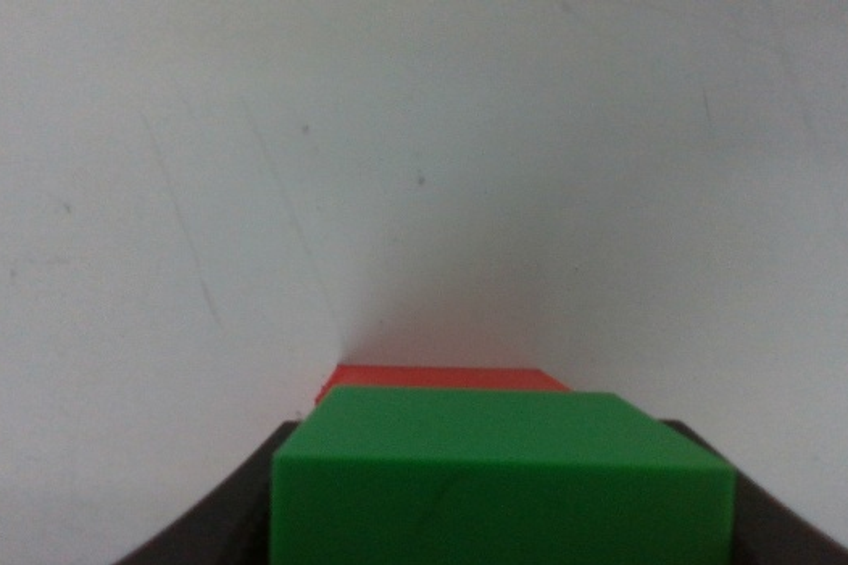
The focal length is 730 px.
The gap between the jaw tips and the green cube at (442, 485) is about 4 cm.
